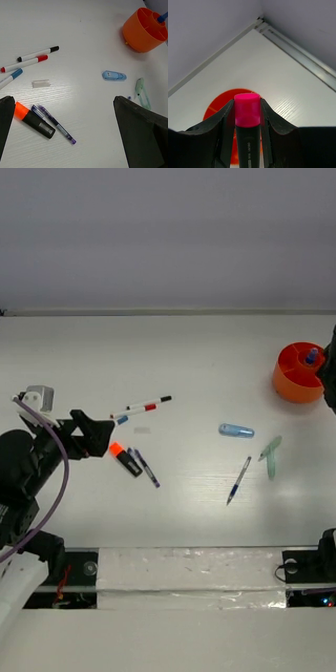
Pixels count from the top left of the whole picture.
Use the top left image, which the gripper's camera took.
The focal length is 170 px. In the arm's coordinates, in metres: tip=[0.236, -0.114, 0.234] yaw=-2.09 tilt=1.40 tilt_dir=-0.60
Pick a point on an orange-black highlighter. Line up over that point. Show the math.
Orange-black highlighter: pixel (34, 120)
Where the gripper would land: (18, 138)
Error right in the picture ~ 0.027 m
Error up in the picture ~ 0.036 m
Picture right, in the arm's axes = (cos(yaw), sin(yaw)) = (cos(-2.09), sin(-2.09)) = (-0.496, -0.868)
Picture up, in the arm's axes = (-sin(yaw), cos(yaw)) = (0.868, -0.496)
Move = error right * picture right + error up * picture up = 0.027 * (-0.496, -0.868) + 0.036 * (0.868, -0.496) = (0.018, -0.041) m
Target = tip + move = (0.236, -0.114) + (0.018, -0.041) = (0.254, -0.155) m
Length of the move = sqrt(0.018**2 + (-0.041)**2) = 0.045 m
Lined up before the move (within 0.02 m)? 0.045 >= 0.02, so no
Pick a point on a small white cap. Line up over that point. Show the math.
Small white cap: pixel (40, 84)
Where the gripper would land: (18, 138)
Error right in the picture ~ 0.033 m
Error up in the picture ~ 0.127 m
Picture right, in the arm's axes = (cos(yaw), sin(yaw)) = (cos(-2.09), sin(-2.09)) = (-0.496, -0.868)
Picture up, in the arm's axes = (-sin(yaw), cos(yaw)) = (0.868, -0.496)
Move = error right * picture right + error up * picture up = 0.033 * (-0.496, -0.868) + 0.127 * (0.868, -0.496) = (0.094, -0.092) m
Target = tip + move = (0.236, -0.114) + (0.094, -0.092) = (0.330, -0.206) m
Length of the move = sqrt(0.094**2 + (-0.092)**2) = 0.132 m
Lined up before the move (within 0.02 m)? 0.132 >= 0.02, so no
